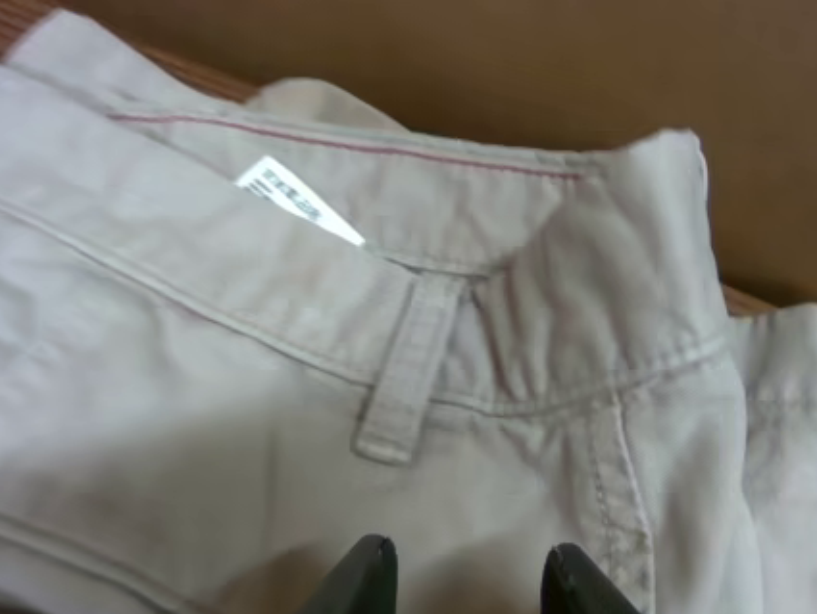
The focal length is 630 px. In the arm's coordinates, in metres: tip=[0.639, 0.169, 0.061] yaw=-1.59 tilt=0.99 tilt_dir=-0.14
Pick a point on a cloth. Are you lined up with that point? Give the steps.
Cloth: pixel (189, 391)
Where the gripper would land, going straight down: (436, 606)
Offset right in the picture: about -0.057 m
Offset up in the picture: about 0.041 m
Picture right, in the arm's axes = (cos(yaw), sin(yaw)) = (cos(-1.59), sin(-1.59)) = (-0.019, -1.000)
Picture up, in the arm's axes = (-sin(yaw), cos(yaw)) = (1.000, -0.019)
Move = offset right * picture right + offset up * picture up = -0.057 * (-0.019, -1.000) + 0.041 * (1.000, -0.019) = (0.042, 0.056) m
New position = tip + move = (0.639, 0.169) + (0.042, 0.056) = (0.681, 0.225) m
Length of the move = sqrt(0.042^2 + 0.056^2) = 0.070 m
Lined up (within 0.02 m)? 0.070 >= 0.02, so no
